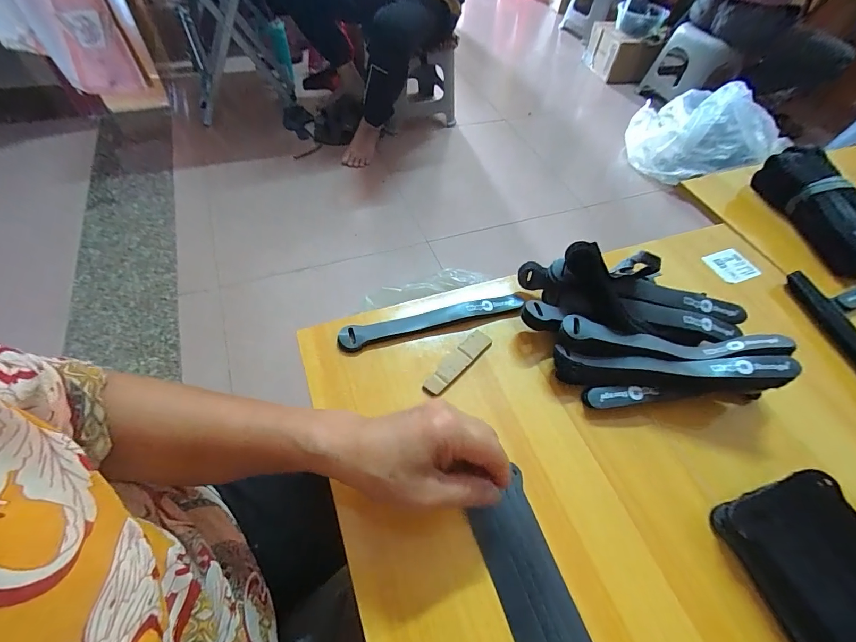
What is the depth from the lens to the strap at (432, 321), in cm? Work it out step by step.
Edge pixels: (337, 341), (524, 303)
Physical span parallel to the image plane ≈ 19.8 cm
Span in the image = √((524 − 337)² + (341 − 303)²) = 191 px
Focal length ≈ 390 px
Distance from the camera = focal length × physical span ÷ span in the image = 390 × 19.8 ÷ 191 = 40.4 cm
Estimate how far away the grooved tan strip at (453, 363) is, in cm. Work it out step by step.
Edge pixels: (425, 392), (486, 334)
Physical span parallel to the image plane ≈ 8.3 cm
Span in the image = √((486 − 425)² + (392 − 334)²) = 84 px
Distance from the camera = focal length × physical span ÷ span in the image = 390 × 8.3 ÷ 84 = 38.5 cm
